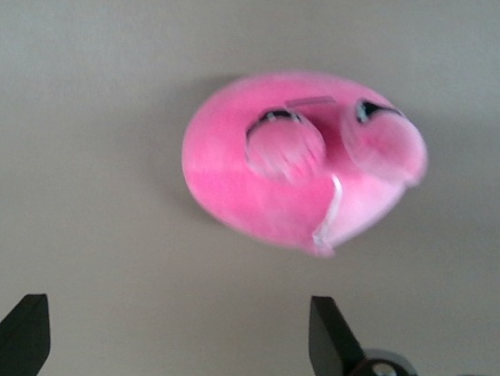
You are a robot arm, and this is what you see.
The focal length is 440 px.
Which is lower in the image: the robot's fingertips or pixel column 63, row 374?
pixel column 63, row 374
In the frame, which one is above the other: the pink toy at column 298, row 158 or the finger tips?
the pink toy at column 298, row 158
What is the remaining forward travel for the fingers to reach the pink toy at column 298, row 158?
around 10.7 cm
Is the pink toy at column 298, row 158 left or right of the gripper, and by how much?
6.5 cm to the right
